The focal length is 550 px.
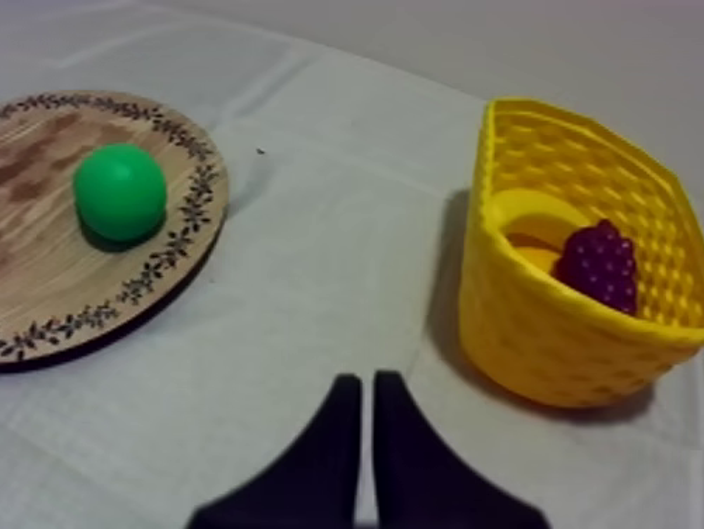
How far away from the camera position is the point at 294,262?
368 millimetres

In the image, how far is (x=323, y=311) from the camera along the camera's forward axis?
344 millimetres

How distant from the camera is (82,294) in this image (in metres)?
0.305

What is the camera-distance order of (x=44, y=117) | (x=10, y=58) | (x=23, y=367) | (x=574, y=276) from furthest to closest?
(x=10, y=58) > (x=44, y=117) > (x=574, y=276) > (x=23, y=367)

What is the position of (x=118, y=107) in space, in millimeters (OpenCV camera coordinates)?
(-211, -140, 445)

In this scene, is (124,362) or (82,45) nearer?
(124,362)

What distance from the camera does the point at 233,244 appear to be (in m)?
0.368

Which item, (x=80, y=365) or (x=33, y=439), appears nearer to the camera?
(x=33, y=439)

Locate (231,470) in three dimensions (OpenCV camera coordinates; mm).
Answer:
(-62, 104, 259)

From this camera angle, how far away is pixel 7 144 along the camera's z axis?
15.50 inches

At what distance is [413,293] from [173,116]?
258 mm

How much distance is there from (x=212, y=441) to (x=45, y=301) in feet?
0.448

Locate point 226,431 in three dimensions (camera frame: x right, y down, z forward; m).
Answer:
(-0.067, 0.087, 0.274)

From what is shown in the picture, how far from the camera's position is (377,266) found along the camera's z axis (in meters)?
0.381

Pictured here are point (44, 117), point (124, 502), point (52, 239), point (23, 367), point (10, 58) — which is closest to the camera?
point (124, 502)

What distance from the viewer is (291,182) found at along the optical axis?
0.427m

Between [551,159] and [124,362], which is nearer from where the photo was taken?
[124,362]

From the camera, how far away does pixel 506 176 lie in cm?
42.8

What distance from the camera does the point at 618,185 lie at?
41.3 cm

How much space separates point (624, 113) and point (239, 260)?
46.9 cm

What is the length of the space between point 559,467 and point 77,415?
27.7cm

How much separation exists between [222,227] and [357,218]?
0.103 meters

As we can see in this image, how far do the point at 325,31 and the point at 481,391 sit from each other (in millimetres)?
473
